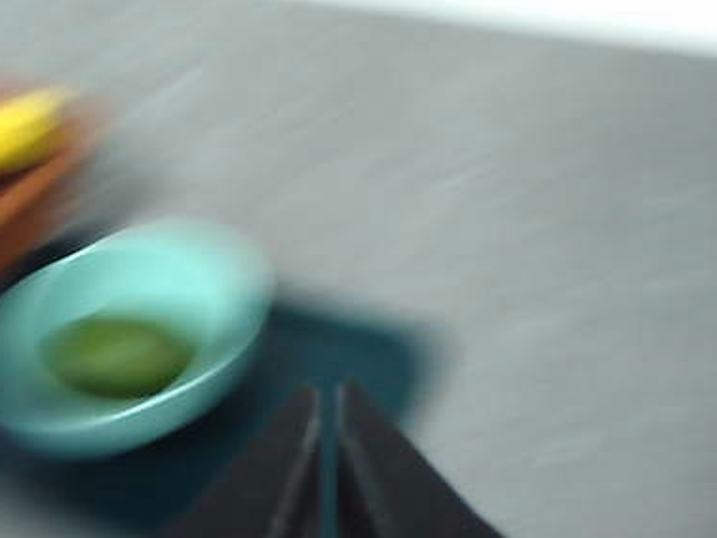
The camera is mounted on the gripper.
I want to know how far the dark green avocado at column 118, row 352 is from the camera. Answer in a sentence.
Its depth is about 40.9 cm.
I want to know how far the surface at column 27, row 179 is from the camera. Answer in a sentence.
Its depth is about 49.3 cm.
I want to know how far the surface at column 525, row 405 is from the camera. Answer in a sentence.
Its depth is about 44.2 cm.
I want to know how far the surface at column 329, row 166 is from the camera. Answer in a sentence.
Its depth is about 59.2 cm.
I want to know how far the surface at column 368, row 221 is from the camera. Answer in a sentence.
Its depth is about 54.8 cm.
